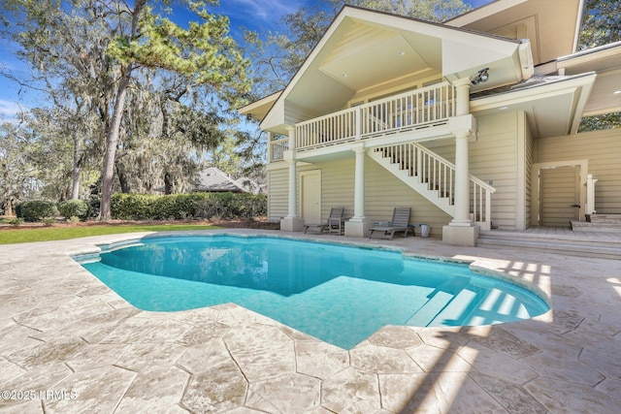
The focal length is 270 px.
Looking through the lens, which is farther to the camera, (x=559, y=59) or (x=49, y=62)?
(x=49, y=62)

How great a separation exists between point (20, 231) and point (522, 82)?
52.6 ft

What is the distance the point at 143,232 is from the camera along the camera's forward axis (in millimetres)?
9477

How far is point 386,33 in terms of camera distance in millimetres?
7852

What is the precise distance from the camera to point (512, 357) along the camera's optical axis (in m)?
1.84

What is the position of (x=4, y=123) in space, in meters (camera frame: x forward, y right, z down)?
(21.39, -24.08, -6.56)

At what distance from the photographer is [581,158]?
8.70 m

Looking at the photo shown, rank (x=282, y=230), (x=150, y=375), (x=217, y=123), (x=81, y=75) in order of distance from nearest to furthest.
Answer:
1. (x=150, y=375)
2. (x=282, y=230)
3. (x=81, y=75)
4. (x=217, y=123)

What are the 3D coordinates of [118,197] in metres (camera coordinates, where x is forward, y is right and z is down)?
(14.91, -10.50, -0.53)

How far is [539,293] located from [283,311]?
3.13 meters

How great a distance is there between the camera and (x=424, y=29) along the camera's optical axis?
6832 mm

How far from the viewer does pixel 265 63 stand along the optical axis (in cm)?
1820

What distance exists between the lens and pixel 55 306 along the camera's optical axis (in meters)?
2.81

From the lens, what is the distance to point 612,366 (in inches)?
69.1

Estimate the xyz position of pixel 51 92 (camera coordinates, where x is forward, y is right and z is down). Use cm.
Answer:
(1560, -1483, -657)

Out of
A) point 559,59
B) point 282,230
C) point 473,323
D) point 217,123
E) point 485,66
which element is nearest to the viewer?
point 473,323

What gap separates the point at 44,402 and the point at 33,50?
1914 centimetres

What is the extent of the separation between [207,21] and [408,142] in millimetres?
13555

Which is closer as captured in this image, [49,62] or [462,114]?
[462,114]

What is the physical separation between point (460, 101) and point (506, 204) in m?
3.08

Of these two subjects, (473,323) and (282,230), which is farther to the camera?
(282,230)

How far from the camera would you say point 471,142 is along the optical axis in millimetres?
7852

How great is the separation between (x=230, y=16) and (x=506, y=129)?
54.2 feet
